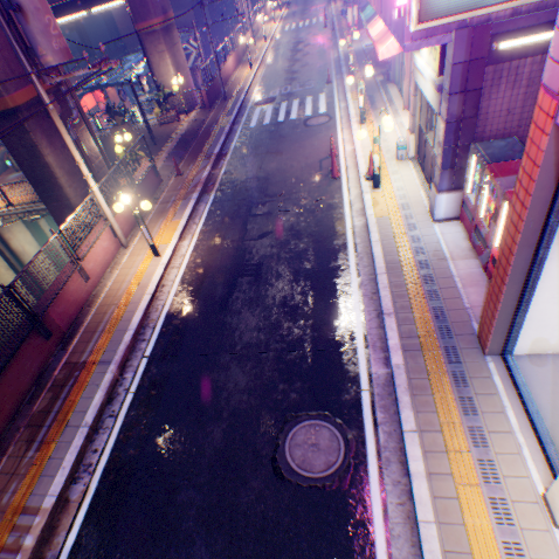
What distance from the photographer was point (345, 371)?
778cm

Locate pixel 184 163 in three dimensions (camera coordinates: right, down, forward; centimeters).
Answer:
(-465, -557, 1800)

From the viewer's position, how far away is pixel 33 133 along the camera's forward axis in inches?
453

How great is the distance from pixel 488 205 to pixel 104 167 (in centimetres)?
1350

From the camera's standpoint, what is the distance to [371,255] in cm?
1045

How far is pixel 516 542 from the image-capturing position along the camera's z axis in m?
5.08

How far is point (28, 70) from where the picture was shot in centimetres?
927

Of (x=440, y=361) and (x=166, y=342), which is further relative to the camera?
(x=166, y=342)

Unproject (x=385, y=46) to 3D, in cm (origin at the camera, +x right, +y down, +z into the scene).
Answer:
(386, -863, 1476)

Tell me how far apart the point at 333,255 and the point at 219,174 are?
8.23 m

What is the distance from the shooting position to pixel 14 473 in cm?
693

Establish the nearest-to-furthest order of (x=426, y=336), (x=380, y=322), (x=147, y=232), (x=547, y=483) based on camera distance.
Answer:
(x=547, y=483)
(x=426, y=336)
(x=380, y=322)
(x=147, y=232)

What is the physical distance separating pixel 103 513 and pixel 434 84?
11446mm

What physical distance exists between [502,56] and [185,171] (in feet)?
41.3

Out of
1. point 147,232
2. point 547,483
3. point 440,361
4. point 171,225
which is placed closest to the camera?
point 547,483

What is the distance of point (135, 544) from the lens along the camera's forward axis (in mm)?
5845

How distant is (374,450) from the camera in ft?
21.2

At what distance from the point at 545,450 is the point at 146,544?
6.40 m

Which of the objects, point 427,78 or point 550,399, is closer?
point 550,399

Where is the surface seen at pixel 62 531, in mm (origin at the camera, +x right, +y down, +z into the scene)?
(-3863, 4492, 6142)

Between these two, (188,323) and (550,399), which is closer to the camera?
(550,399)

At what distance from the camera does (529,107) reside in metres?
8.91

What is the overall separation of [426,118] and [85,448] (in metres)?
12.5
